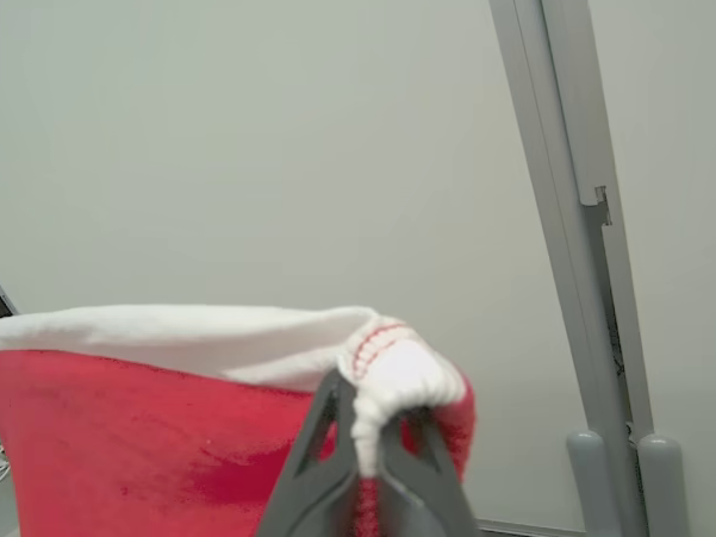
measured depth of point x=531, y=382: 0.61 meters
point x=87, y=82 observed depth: 0.75 meters
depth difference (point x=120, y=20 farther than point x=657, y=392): 0.14 meters
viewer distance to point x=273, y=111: 0.63 meters
